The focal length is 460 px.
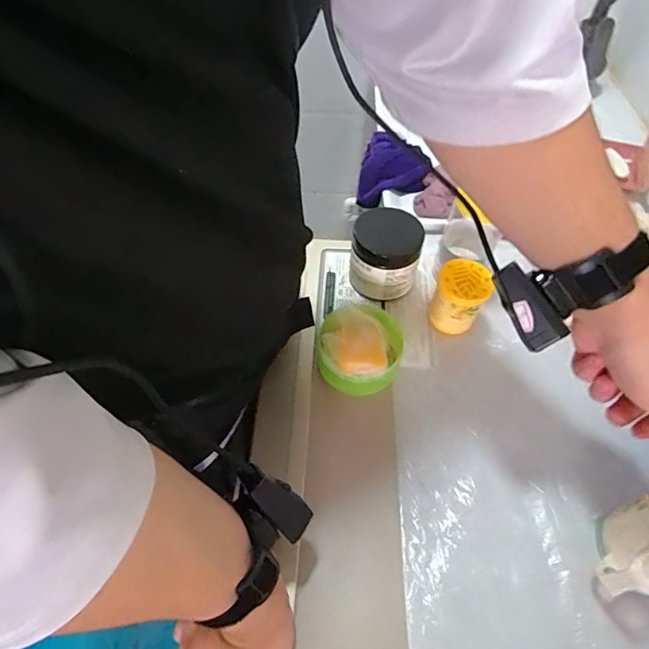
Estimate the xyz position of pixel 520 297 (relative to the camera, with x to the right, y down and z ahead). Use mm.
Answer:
(150, -20, 352)

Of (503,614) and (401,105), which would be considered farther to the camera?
(503,614)

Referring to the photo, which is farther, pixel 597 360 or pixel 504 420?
pixel 504 420

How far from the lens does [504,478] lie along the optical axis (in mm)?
486

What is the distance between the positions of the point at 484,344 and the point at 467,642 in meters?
0.322

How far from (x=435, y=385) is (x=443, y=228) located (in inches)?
9.18

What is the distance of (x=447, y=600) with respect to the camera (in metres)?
0.418

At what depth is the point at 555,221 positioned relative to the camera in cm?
32.2

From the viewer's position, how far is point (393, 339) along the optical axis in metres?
0.535

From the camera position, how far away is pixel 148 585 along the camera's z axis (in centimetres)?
24.4

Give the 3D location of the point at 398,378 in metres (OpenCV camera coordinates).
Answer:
(0.089, 0.065, 0.545)

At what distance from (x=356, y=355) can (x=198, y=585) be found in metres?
0.275

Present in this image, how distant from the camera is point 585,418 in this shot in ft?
1.755

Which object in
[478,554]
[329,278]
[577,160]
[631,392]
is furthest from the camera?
[329,278]

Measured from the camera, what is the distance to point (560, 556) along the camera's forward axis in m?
0.439

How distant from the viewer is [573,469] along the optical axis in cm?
48.6

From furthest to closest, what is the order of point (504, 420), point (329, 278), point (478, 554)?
point (329, 278), point (504, 420), point (478, 554)

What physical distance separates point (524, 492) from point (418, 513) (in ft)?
0.380

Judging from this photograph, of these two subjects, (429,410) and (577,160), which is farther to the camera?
(429,410)

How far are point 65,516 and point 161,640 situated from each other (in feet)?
3.795

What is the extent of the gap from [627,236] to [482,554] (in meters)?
0.314

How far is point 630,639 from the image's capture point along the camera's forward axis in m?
0.404

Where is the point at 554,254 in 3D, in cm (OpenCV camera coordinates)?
(16.7, -5.1, 33.2)
